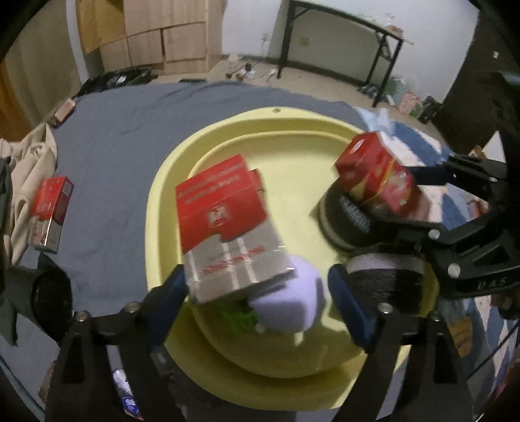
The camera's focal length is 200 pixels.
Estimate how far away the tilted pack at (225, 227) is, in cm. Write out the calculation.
Physical size ≈ 5.3 cm
Opposite edges: (180, 244), (267, 212)
Apparent size = √((267 - 180)² + (244 - 212)²) = 93 px
Distance = focal length × physical size / apparent size = 200 × 5.3 / 93 = 11.4 cm
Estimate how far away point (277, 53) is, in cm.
138.9
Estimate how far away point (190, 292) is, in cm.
9.6
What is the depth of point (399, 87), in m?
1.242
